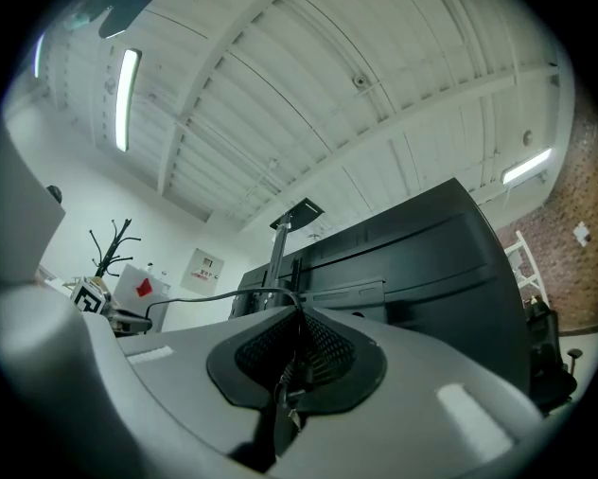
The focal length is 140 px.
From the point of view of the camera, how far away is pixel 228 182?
1.763m

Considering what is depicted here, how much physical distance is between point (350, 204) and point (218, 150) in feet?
5.991

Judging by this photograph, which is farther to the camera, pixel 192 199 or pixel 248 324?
pixel 192 199

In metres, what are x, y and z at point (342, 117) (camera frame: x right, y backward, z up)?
(0.391, -1.034, 1.109)

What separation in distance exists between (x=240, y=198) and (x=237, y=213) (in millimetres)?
373

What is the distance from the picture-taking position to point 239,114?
1.054 m

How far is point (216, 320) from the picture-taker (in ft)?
5.411

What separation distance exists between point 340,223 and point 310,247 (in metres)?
1.828

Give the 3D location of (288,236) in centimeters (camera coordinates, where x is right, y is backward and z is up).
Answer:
(-20.6, -268.1, 6.3)

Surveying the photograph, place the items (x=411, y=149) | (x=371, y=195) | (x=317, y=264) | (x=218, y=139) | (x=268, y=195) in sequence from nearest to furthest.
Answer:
(x=317, y=264), (x=411, y=149), (x=218, y=139), (x=371, y=195), (x=268, y=195)

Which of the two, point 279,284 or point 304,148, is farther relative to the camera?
point 304,148

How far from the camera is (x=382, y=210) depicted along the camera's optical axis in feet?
6.214

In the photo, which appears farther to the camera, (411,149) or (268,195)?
(268,195)

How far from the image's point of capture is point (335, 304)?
24.0cm

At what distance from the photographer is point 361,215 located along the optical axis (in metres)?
2.029

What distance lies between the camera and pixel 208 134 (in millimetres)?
1215

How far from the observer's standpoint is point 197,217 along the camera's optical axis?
82.40 inches

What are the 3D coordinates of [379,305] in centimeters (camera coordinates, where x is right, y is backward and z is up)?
(11.9, -18.2, -9.7)

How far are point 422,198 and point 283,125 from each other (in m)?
1.395

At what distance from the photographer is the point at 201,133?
119.7 centimetres

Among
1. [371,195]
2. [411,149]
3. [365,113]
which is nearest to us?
[365,113]

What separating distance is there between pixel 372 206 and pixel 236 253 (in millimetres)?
2238

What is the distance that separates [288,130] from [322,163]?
19.06 inches
